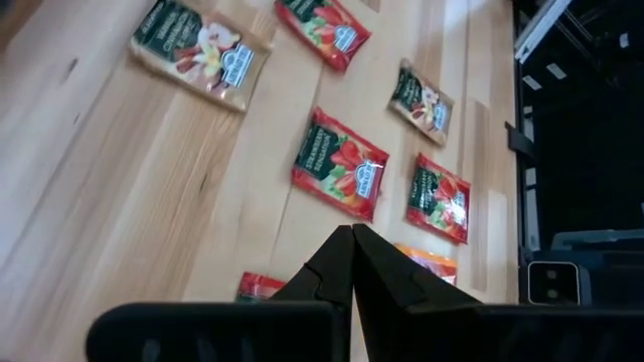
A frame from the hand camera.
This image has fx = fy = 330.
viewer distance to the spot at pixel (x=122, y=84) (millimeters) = 183
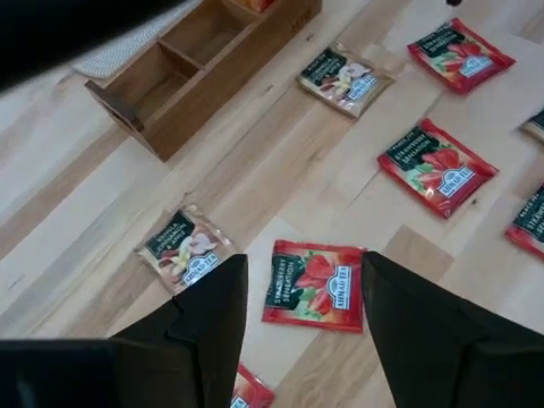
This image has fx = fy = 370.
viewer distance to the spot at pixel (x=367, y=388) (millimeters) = 255
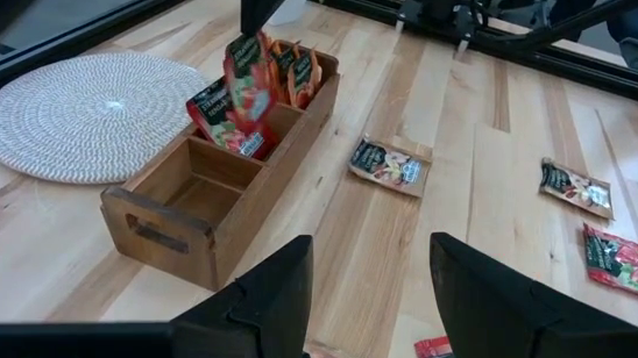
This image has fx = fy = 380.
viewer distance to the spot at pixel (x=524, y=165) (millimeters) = 411
